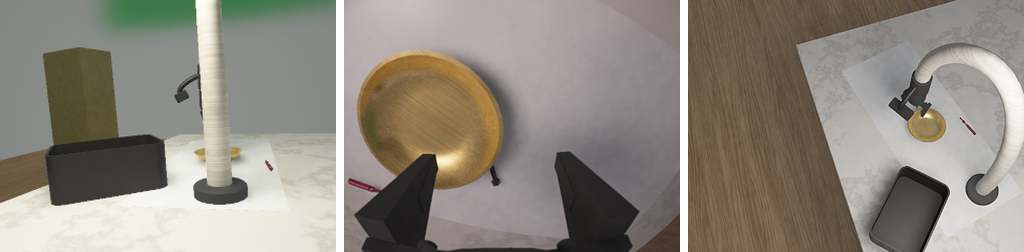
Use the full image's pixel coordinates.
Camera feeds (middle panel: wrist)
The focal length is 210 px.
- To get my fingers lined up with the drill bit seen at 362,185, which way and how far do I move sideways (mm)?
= left: 154
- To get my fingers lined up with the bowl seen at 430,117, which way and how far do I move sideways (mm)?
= left: 53
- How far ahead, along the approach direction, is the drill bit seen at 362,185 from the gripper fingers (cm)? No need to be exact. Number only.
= 6
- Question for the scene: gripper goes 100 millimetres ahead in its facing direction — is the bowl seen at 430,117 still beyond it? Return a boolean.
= false
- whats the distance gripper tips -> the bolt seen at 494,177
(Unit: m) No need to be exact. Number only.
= 0.09
